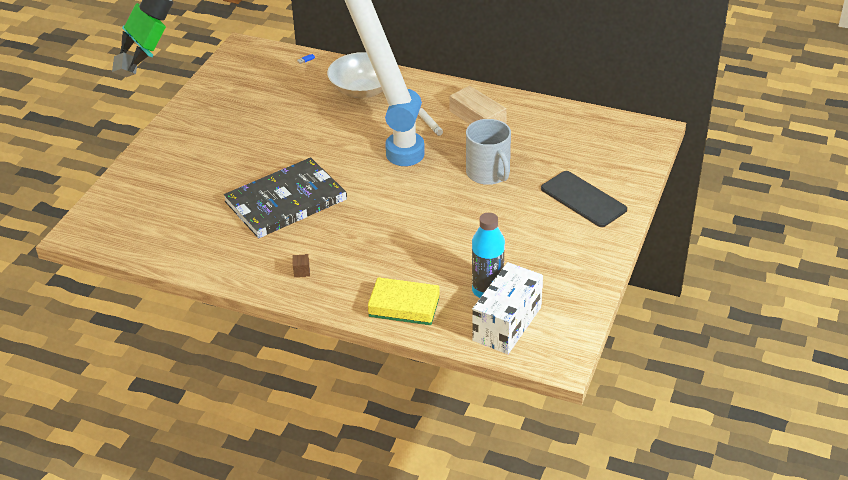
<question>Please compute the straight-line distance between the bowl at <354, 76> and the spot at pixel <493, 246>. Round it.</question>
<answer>2 feet</answer>
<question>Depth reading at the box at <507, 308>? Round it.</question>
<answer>6 feet</answer>
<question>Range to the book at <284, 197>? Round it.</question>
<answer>7 feet</answer>
